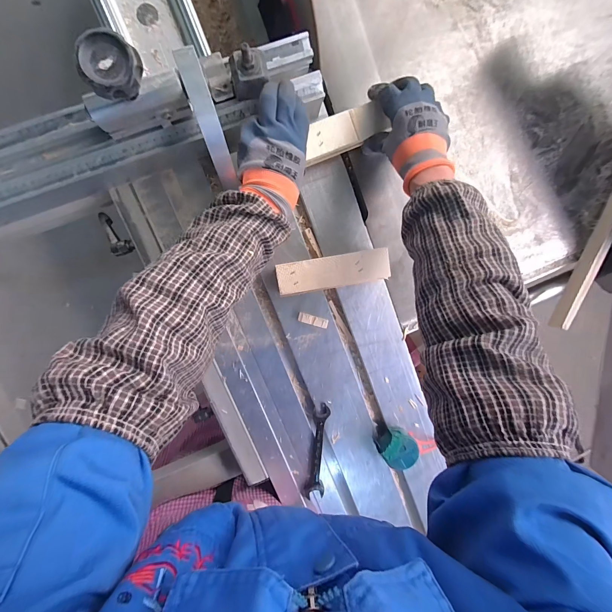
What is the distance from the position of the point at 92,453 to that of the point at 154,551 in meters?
0.077

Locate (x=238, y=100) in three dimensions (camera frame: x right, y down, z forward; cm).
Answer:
(-9.0, -27.2, 37.3)

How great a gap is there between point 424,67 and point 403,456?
2.149ft

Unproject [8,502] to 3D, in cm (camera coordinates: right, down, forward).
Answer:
(-16.6, 11.0, 15.7)

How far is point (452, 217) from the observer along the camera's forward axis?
310 mm

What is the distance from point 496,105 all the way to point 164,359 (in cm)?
63.9

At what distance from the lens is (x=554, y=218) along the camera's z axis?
514 mm

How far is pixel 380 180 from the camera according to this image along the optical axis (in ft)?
1.563

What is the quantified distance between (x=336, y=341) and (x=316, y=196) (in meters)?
0.245

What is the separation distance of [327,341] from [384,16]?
0.529 meters

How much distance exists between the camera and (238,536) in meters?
0.222

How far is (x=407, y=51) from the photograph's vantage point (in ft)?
1.494

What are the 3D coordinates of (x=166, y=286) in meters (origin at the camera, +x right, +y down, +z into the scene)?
(-0.131, -0.018, 0.264)

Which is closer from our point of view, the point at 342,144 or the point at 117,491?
the point at 117,491

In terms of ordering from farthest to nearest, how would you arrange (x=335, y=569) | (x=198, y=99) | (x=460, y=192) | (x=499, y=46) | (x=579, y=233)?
(x=579, y=233) > (x=499, y=46) > (x=460, y=192) > (x=198, y=99) > (x=335, y=569)

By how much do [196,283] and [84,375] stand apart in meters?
0.116

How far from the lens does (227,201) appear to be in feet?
1.033

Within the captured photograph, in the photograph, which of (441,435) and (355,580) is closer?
(355,580)

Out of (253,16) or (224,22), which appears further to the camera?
(224,22)

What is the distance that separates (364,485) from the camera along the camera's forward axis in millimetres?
529

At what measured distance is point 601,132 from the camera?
503 millimetres

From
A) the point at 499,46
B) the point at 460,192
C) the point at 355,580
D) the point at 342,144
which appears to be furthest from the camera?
the point at 499,46

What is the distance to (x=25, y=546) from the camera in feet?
0.476
